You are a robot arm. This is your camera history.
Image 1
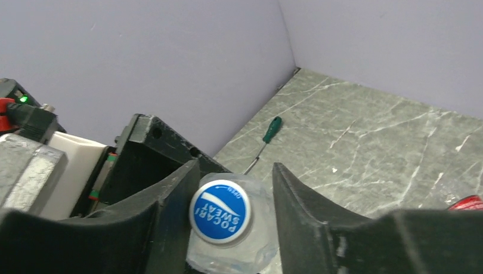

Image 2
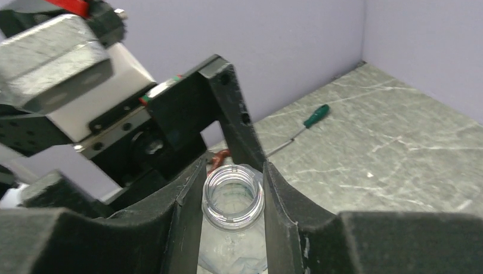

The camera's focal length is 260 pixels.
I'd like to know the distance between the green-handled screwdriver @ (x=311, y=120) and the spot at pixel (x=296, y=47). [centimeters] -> 20.7
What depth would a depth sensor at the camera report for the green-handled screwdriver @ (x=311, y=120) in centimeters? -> 70.3
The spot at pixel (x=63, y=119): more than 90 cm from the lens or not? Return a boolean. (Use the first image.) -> false
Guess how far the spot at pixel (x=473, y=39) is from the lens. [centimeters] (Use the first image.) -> 46.0
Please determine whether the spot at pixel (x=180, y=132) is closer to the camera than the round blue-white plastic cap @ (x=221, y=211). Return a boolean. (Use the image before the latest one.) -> false
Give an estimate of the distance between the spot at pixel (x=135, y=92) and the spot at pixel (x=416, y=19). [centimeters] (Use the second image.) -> 69.2
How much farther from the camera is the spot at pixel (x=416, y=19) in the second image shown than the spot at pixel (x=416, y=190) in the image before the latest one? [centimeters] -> 8.1
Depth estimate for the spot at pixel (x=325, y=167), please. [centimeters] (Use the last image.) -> 60.8
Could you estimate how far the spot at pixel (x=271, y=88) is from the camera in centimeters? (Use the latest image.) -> 76.3
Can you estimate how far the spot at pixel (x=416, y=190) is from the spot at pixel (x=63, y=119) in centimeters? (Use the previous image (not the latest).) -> 74.0
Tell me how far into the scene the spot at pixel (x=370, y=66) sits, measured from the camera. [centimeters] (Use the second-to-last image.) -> 67.6
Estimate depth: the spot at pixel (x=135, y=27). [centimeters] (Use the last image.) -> 54.8
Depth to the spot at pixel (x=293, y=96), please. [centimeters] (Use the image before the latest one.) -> 82.2
